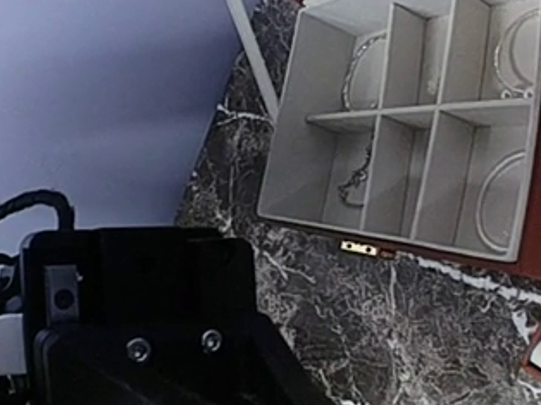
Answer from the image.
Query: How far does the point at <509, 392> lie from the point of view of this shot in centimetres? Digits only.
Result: 29.8
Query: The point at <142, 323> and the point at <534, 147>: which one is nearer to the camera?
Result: point at <142, 323>
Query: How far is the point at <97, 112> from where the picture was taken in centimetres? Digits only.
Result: 66.8
